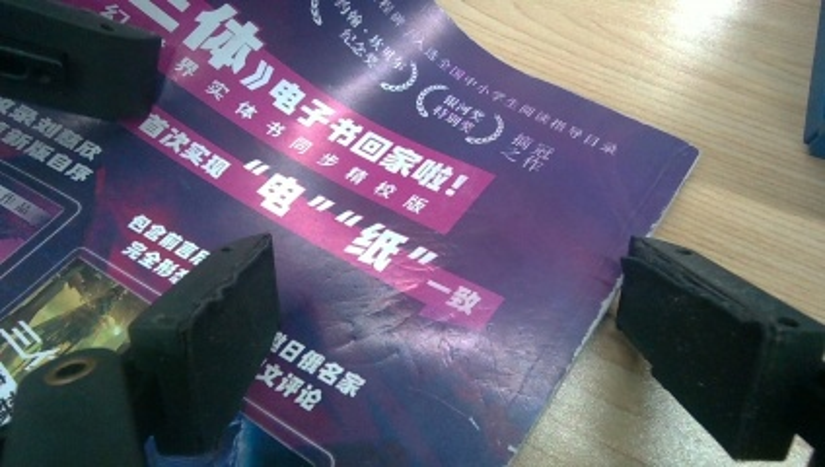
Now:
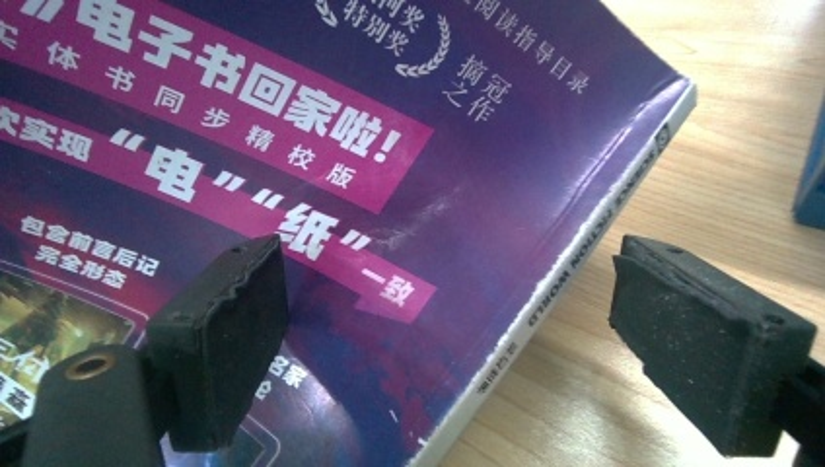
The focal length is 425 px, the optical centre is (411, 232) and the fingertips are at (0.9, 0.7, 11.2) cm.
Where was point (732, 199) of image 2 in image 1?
[743, 127]
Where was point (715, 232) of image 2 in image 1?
[730, 162]
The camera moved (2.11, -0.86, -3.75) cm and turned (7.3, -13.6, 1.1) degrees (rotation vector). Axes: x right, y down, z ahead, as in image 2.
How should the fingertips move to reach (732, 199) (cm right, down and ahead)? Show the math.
Same point in image 1: (743, 127)
Lens distortion: small
Corrected for the turn = (743, 127) rotated by (-7.3, 13.6, -1.1) degrees = (930, 155)
Shift in x = 930 - 732 = 198 px
Pixels from centre = 930 - 411 = 519 px
Depth = (focal length * move right - pixels from centre * move ahead) / shift = (425 * 2.11 - 519 * (-3.75)) / 198 = (896.75 - (-1946.25)) / 198 = 2843 / 198 = 14.4 cm
Right of the camera = (x - centre x) * depth / focal length = (732 - 411) * 14.4 / 425 = 10.9 cm
Down from the camera = (y - centre y) * depth / focal length = (199 - 232) * 14.4 / 425 = -1.1 cm
From the fingertips = (right, down, depth) - fingertips = (10.9, -1.1, 14.4) - (0.9, 0.7, 11.2) = (10.0, -1.8, 3.2) cm
Between the fingers? no
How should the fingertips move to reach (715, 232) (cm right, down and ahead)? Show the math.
Same point in image 1: (730, 162)
Lens distortion: small
Corrected for the turn = (730, 162) rotated by (-7.3, 13.6, -1.1) degrees = (917, 198)
Shift in x = 917 - 715 = 202 px
Pixels from centre = 917 - 411 = 506 px
Depth = (focal length * move right - pixels from centre * move ahead) / shift = (425 * 2.11 - 506 * (-3.75)) / 202 = (896.75 - (-1897.5)) / 202 = 2794.25 / 202 = 13.8 cm
Right of the camera = (x - centre x) * depth / focal length = (715 - 411) * 13.8 / 425 = 9.9 cm
Down from the camera = (y - centre y) * depth / focal length = (232 - 232) * 13.8 / 425 = 0.0 cm
From the fingertips = (right, down, depth) - fingertips = (9.9, 0.0, 13.8) - (0.9, 0.7, 11.2) = (9.0, -0.7, 2.6) cm
Between the fingers? no
